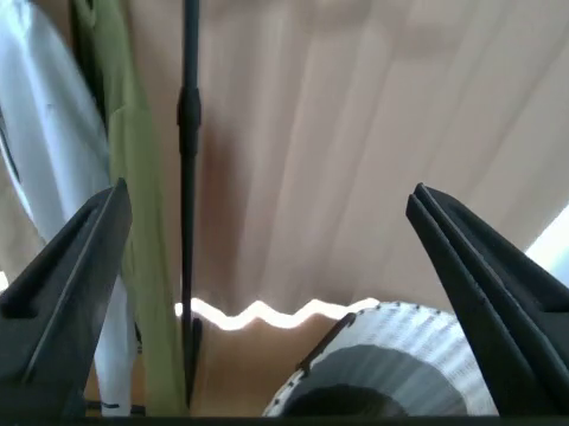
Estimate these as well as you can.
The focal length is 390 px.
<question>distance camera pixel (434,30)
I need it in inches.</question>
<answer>25.6</answer>
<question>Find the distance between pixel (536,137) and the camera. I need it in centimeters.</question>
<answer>80.5</answer>
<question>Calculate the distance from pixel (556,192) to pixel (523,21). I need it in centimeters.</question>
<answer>43.9</answer>
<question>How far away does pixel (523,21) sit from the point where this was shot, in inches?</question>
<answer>25.4</answer>
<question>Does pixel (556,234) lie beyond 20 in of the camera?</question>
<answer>yes</answer>
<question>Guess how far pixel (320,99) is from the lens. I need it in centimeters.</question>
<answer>71.3</answer>
